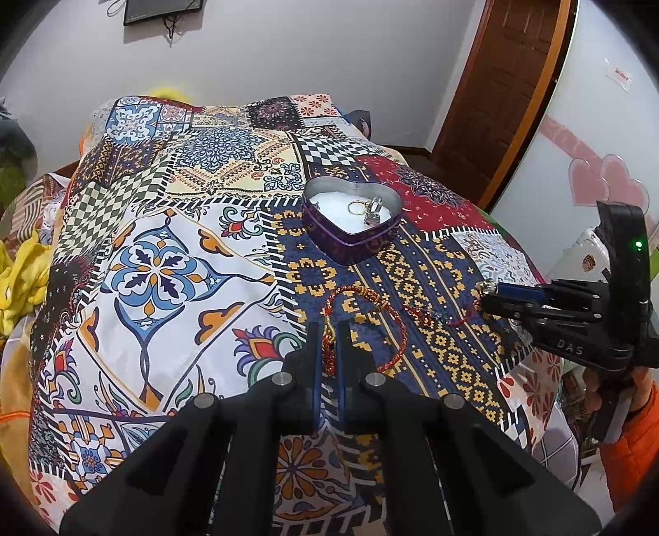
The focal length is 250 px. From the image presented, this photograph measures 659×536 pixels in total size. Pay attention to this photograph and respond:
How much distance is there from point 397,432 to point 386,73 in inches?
73.29

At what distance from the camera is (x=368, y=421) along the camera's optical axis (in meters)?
0.066

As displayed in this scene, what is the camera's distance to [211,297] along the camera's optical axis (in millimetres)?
158

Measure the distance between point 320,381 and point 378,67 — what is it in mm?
1796

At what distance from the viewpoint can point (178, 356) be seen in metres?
0.110

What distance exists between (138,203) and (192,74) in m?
1.234

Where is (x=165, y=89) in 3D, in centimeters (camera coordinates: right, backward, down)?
(-83.8, -84.3, -89.2)

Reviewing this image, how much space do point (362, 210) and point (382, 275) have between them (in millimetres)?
72

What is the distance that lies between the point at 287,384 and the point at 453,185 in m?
2.190

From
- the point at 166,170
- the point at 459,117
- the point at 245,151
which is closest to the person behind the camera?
the point at 166,170

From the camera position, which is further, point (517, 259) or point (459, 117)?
point (459, 117)

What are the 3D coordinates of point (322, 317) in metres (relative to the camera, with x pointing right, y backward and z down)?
(-0.006, -0.180, 0.037)

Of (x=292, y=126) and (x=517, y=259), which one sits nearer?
(x=517, y=259)

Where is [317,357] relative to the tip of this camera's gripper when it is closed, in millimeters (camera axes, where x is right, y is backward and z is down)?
(-5, 38, 0)

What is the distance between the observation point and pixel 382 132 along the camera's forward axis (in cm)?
172.4

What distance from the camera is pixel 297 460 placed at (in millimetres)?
92

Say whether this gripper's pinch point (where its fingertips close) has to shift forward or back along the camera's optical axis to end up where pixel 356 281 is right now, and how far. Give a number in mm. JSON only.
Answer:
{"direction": "forward", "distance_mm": 78}

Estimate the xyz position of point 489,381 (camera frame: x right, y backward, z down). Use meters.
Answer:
(0.118, -0.147, 0.086)

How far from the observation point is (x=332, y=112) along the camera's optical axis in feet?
2.198

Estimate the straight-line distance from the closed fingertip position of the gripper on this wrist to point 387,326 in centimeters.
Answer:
6.8

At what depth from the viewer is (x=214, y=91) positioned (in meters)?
0.999

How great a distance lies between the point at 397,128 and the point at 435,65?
650 millimetres

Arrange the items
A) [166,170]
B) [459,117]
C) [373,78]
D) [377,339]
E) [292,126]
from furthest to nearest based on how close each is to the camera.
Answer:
1. [459,117]
2. [373,78]
3. [292,126]
4. [166,170]
5. [377,339]

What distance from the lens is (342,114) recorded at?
0.688 metres

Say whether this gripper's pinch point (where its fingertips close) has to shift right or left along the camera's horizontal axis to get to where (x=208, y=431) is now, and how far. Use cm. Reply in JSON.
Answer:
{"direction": "left", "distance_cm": 3.4}

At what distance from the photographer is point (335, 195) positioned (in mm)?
260

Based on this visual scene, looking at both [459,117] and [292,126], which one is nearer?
[292,126]
